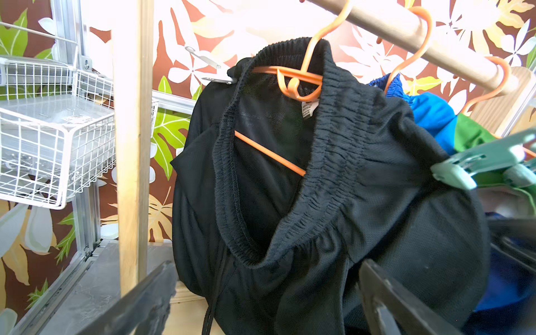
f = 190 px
The separation between the fingertips and the black shorts seen at 319,203 measures 9 centimeters.
